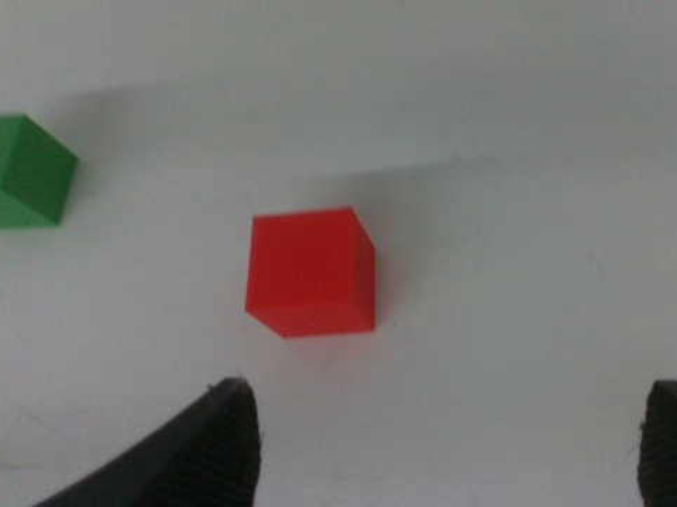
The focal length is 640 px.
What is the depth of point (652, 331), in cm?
30.5
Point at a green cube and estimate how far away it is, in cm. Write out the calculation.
Pixel: (16, 172)
Edges: (21, 114), (21, 228)
Apparent span = 228 − 114 = 114 px
Real span ≈ 6.9 cm
Depth = focal length × real span / apparent span = 640 × 6.9 / 114 = 38.7 cm
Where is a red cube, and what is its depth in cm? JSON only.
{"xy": [310, 271], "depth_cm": 29.5}
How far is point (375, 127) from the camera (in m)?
0.383
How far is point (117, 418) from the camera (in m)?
0.333
